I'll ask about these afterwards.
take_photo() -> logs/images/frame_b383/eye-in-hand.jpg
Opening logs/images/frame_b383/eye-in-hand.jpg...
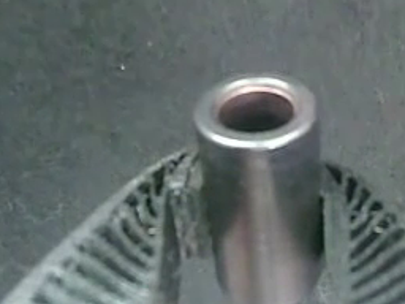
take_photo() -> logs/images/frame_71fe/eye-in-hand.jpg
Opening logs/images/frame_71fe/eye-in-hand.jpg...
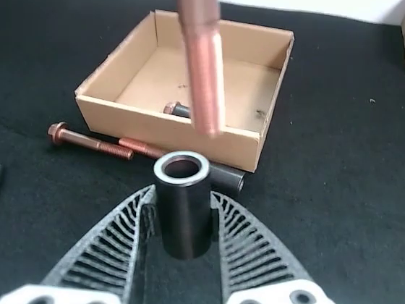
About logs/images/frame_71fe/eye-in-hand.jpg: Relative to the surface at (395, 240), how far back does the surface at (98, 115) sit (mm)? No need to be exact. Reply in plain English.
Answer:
The additional distance from the camera to the surface at (98, 115), beyond the surface at (395, 240), is 39 millimeters.
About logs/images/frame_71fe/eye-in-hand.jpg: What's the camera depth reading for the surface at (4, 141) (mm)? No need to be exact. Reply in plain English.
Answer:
The surface at (4, 141) appears at a camera distance of 297 millimeters.
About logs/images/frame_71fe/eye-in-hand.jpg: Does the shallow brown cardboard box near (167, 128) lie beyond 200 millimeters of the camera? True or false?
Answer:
True
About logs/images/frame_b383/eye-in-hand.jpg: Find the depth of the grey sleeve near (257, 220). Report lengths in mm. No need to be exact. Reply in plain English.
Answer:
The grey sleeve near (257, 220) has a depth from the camera of 115 millimeters.
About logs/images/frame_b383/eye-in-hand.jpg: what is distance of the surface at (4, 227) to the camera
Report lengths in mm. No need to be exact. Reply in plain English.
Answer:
The camera is separated from the surface at (4, 227) by 230 millimeters.
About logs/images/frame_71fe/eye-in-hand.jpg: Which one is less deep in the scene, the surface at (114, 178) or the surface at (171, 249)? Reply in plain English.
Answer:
Looking at the surface at (114, 178) and the surface at (171, 249), what sits nearer the lens is the surface at (171, 249).
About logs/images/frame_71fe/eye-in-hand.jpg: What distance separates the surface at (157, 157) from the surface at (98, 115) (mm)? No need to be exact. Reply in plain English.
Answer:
Measured point to point, the surface at (157, 157) and the surface at (98, 115) are 60 millimeters apart.
